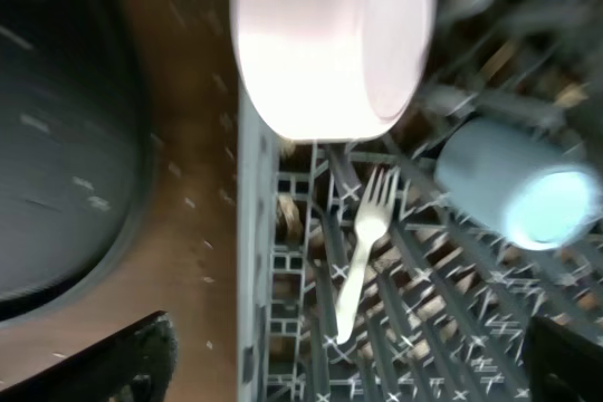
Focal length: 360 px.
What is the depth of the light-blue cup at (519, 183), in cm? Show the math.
Physical size ≈ 6.0 cm
Opposite edges: (493, 230), (543, 142)
Apparent size = √((543 − 493)² + (230 − 142)²) = 101 px
Depth = focal length × physical size ÷ apparent size = 360 × 6.0 ÷ 101 = 21.4 cm
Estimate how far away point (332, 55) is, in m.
0.147
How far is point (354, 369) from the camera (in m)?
0.353
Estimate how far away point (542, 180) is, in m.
0.197
